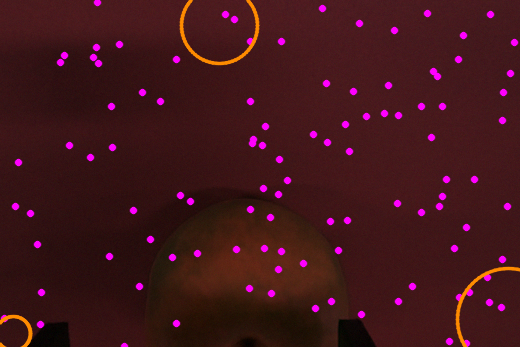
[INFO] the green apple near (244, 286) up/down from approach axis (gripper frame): up: 22mm
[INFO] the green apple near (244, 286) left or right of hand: right
